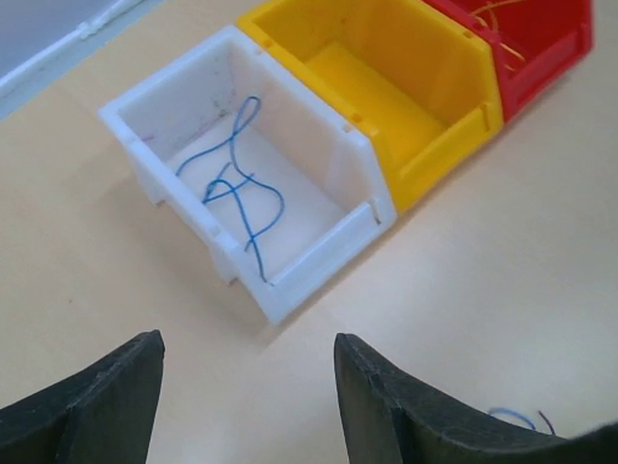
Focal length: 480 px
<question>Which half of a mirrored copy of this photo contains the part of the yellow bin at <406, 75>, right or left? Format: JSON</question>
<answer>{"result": "left"}</answer>
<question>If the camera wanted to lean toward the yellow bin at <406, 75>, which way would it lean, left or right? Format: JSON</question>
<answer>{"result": "right"}</answer>
